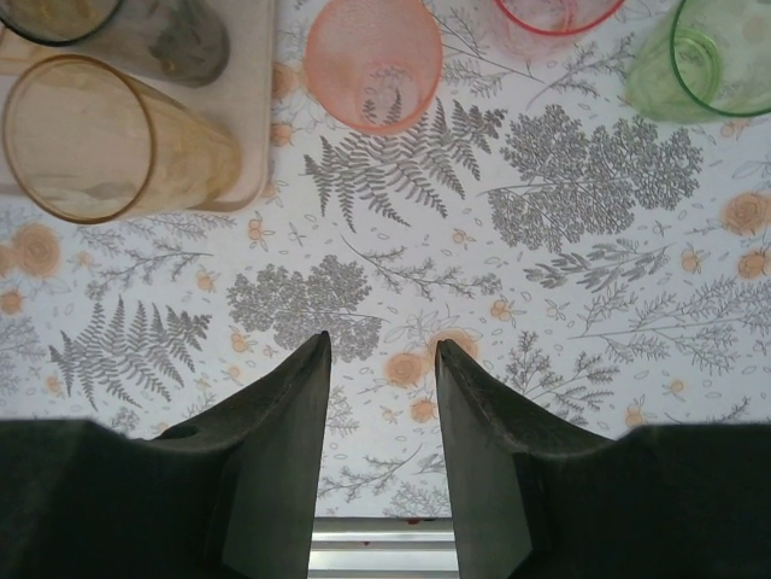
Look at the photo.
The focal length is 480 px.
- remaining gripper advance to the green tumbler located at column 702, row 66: 251 millimetres
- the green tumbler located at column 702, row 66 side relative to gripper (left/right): Right
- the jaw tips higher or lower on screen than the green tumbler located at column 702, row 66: Lower
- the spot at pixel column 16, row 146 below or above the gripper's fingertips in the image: Above
